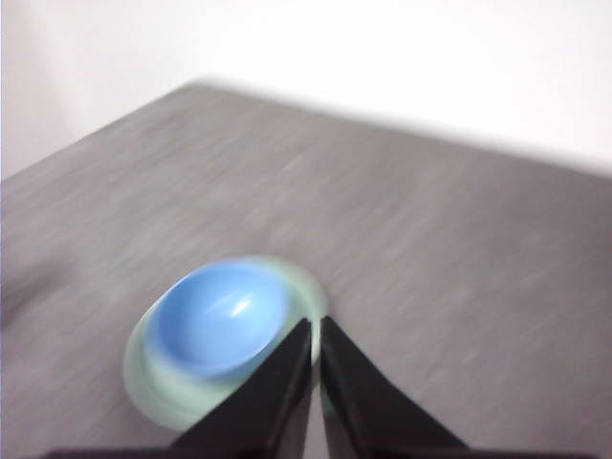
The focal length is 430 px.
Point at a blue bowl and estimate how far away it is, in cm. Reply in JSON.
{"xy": [220, 316], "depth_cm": 48.6}
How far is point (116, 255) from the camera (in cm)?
59.5
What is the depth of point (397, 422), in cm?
7.2
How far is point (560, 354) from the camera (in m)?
0.440
